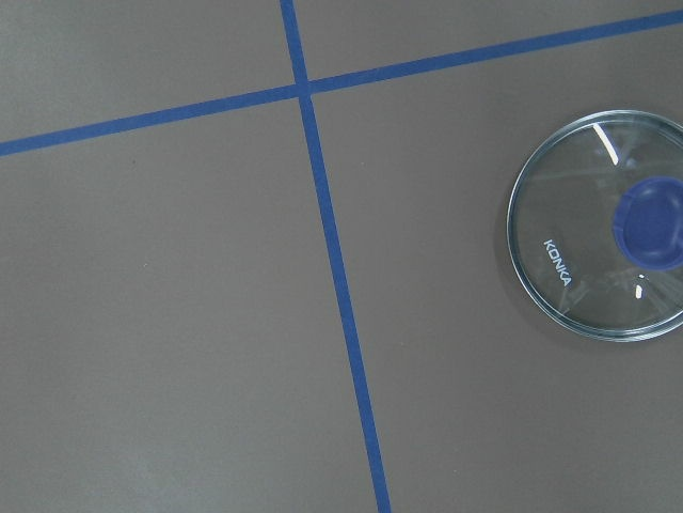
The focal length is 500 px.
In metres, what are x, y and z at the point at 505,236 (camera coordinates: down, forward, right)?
(-0.017, 0.385, 0.127)

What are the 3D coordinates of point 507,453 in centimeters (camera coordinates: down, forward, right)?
(15.4, 39.0, 13.1)

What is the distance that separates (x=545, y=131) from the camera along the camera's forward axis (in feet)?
1.254

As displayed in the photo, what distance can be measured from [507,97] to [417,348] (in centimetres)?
20.6

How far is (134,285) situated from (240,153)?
0.434 feet

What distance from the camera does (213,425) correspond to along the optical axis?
39.0 cm

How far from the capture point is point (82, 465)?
1.285 feet

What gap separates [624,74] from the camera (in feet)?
1.246

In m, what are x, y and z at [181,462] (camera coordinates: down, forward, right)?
(0.161, 0.391, -0.126)

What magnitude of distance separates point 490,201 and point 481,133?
0.174 ft

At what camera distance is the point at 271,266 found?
15.21 inches

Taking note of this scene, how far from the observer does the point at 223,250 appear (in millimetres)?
386

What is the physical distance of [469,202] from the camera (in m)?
0.384

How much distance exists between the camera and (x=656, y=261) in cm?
32.7

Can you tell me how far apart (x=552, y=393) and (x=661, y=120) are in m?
0.224

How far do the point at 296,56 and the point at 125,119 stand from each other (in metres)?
0.141

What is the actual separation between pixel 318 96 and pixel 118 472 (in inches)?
13.17

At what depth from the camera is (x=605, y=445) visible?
38.9cm
